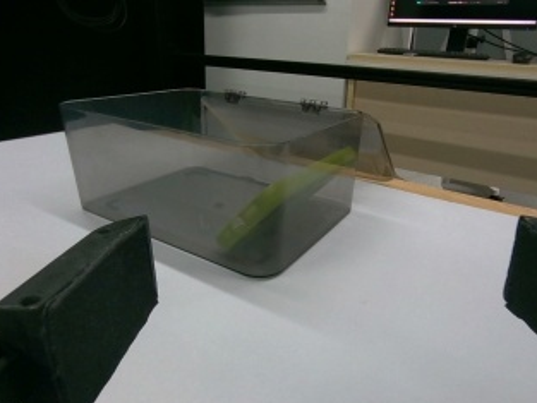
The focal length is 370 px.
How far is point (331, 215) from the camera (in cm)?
32.8
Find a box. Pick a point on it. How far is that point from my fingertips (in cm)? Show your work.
Where the fingertips would meet: at (325, 227), depth ~ 11.2 cm
Box: at (227, 163), depth ~ 23.8 cm
Ahead = object depth - fingertip depth = 23.8 - 11.2 = 12.6 cm
Right of the fingertips ~ -5.3 cm
Down from the fingertips ~ -3.3 cm
Total distance = sqrt(ahead**2 + right**2 + down**2) = sqrt(12.6**2 + (-5.3)**2 + (-3.3)**2) = 14.1 cm
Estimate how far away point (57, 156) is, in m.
0.498
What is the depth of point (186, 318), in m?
0.223
